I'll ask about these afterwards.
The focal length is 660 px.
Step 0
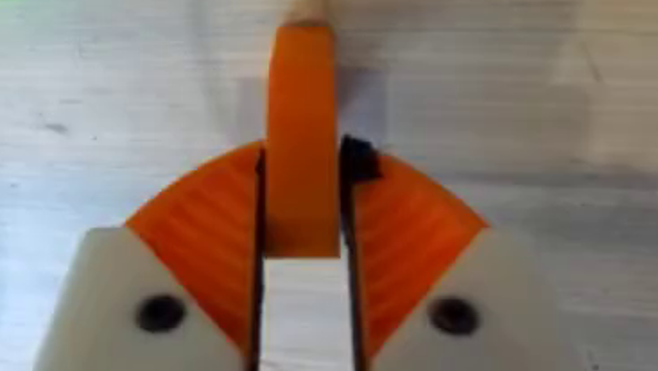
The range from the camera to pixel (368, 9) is 24.8cm.
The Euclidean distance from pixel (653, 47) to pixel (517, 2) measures 5.3cm.
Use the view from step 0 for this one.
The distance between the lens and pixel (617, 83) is 25.3cm.
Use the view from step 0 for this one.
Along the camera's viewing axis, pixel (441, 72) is 25.5cm out.
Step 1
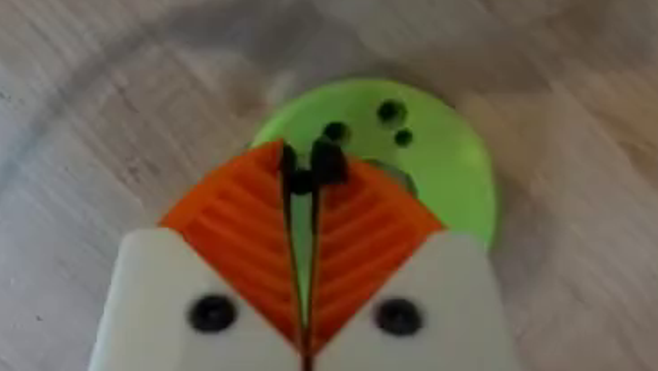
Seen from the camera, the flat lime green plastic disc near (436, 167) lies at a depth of 24.2cm.
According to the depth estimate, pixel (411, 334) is 14.2cm from the camera.
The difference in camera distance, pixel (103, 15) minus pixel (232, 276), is 6.9cm.
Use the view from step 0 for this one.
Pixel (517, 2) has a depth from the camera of 24.4cm.
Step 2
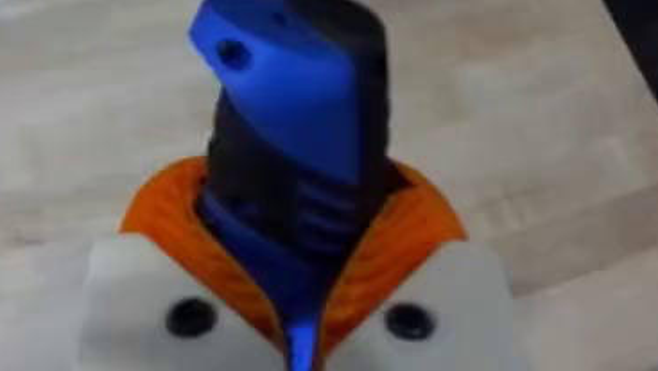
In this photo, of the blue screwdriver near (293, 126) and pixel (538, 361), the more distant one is pixel (538, 361).
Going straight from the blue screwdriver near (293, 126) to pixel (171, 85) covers 42.8cm.
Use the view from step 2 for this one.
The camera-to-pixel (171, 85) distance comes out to 54.8cm.
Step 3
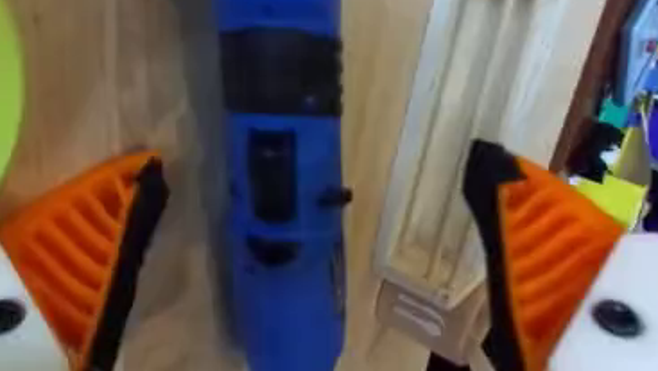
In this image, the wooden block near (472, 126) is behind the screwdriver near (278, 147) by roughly 15.0cm.
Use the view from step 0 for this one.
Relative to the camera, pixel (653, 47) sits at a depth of 24.7cm.
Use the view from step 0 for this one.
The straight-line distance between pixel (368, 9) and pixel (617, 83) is 9.8cm.
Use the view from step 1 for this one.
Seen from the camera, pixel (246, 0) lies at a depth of 23.3cm.
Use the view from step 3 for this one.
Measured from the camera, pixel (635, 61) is 133.0cm away.
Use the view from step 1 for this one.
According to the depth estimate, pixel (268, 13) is 23.4cm from the camera.
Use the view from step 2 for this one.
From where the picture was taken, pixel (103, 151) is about 51.8cm away.
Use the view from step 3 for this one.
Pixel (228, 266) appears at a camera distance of 29.5cm.
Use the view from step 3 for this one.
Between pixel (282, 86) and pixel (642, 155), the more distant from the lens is pixel (642, 155).
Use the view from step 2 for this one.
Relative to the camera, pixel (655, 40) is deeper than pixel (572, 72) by 112.1cm.
